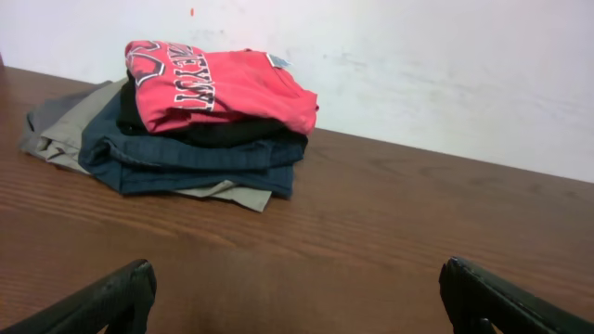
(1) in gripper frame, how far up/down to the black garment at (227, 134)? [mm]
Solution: 50 mm down
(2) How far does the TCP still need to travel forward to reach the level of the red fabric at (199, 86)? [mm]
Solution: 277 mm
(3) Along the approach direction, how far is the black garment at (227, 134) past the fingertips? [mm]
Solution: 267 mm
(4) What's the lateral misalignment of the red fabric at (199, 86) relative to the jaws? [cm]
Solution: 11.4 cm left
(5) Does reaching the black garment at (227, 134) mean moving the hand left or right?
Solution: Left
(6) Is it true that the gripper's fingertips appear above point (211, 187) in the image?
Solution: No
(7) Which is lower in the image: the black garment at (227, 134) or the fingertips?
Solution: The fingertips
